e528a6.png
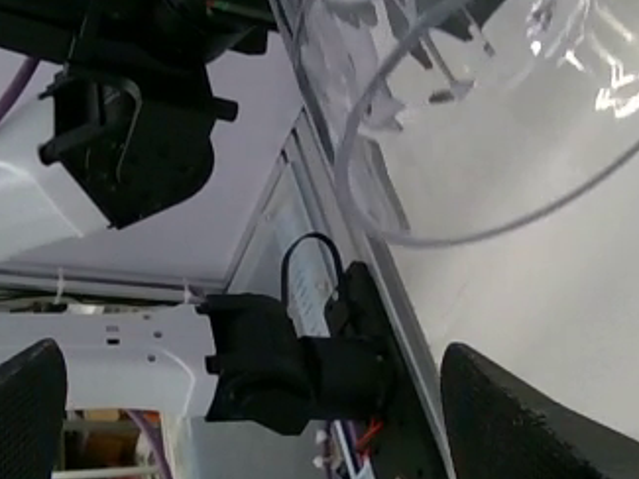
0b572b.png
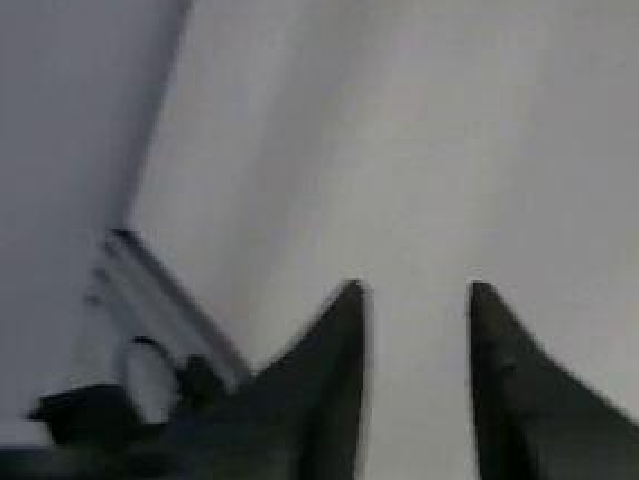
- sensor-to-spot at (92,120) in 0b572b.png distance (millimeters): 848
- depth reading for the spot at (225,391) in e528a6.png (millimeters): 501
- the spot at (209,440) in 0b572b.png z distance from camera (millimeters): 85
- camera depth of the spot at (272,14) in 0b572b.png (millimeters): 697
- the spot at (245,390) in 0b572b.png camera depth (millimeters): 100
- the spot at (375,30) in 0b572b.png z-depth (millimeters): 591
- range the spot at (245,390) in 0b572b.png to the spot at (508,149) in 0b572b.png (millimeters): 410
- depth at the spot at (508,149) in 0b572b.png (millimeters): 487
